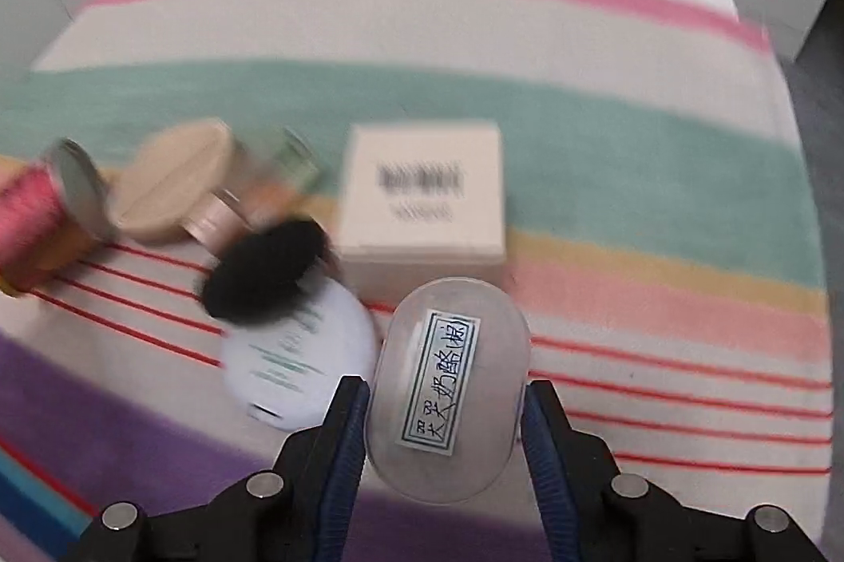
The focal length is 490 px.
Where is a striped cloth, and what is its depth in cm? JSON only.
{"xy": [666, 269], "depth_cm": 18.5}
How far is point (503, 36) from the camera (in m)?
0.25
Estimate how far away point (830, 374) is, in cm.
16.0
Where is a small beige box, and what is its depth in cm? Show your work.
Position in the image: (422, 189)
Edge pixels: (340, 215), (503, 209)
Span in pixels = √((503 - 340)² + (215 - 209)²) = 163 px
Physical span ≈ 5.1 cm
Distance from the camera = focal length · physical span / span in pixels = 490 · 5.1 / 163 = 15.3 cm
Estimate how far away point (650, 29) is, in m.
0.25
